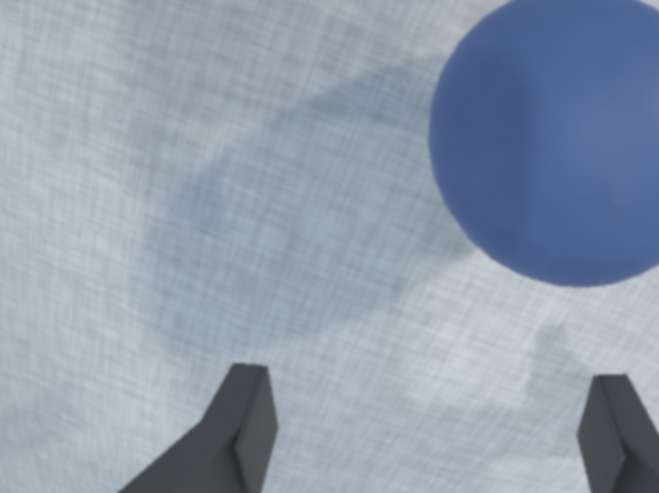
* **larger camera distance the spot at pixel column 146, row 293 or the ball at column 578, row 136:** the spot at pixel column 146, row 293
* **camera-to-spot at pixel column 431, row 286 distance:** 17.9 cm
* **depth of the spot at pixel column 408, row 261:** 17.6 cm
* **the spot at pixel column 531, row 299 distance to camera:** 17.6 cm
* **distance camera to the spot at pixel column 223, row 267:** 18.9 cm
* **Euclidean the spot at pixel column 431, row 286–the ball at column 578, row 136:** 9.8 cm
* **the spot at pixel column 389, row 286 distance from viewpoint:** 18.2 cm
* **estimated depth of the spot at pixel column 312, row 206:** 17.3 cm
